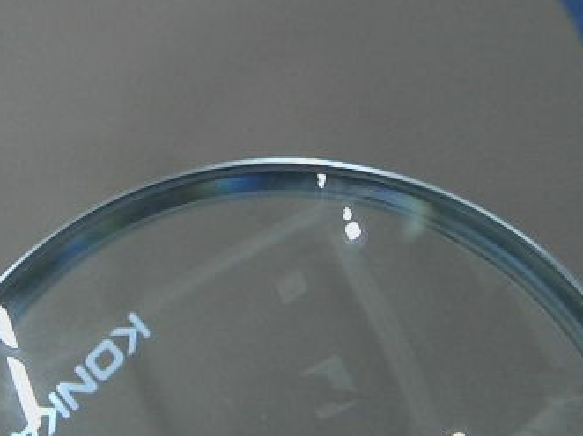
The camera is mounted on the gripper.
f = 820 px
**Question:** I'd like to know the distance between the surface at [266, 359] and the surface at [393, 74]. I need it in cm. Format: JSON
**Answer:** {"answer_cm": 9.6}

**Question:** What's the z-distance of the surface at [103, 4] from the camera, in cm? Format: JSON
**Answer:** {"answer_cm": 25.6}

**Question:** I want to know how far the surface at [393, 74] is from the camera. I need it in cm. Format: JSON
**Answer:** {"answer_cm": 25.7}

